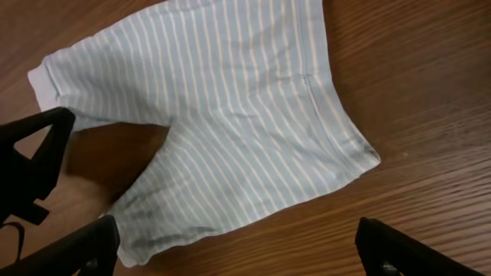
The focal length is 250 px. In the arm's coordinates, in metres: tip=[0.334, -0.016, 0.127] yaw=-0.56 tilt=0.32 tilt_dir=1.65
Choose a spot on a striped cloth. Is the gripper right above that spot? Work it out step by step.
Striped cloth: pixel (205, 66)
Spot straight below the gripper: (273, 150)
Error right in the image ~ -0.064 m
Error up in the image ~ 0.076 m
Image right, in the arm's axes = (cos(yaw), sin(yaw)) = (cos(-0.56), sin(-0.56)) = (0.847, -0.531)
Image up, in the arm's axes = (-sin(yaw), cos(yaw)) = (0.531, 0.847)
Move = error right * image right + error up * image up = -0.064 * (0.847, -0.531) + 0.076 * (0.531, 0.847) = (-0.014, 0.098) m
New position = tip + move = (0.334, -0.016) + (-0.014, 0.098) = (0.320, 0.082) m
Distance to move = sqrt((-0.014)**2 + 0.098**2) = 0.099 m
Lined up (within 0.02 m)? 0.099 >= 0.02, so no
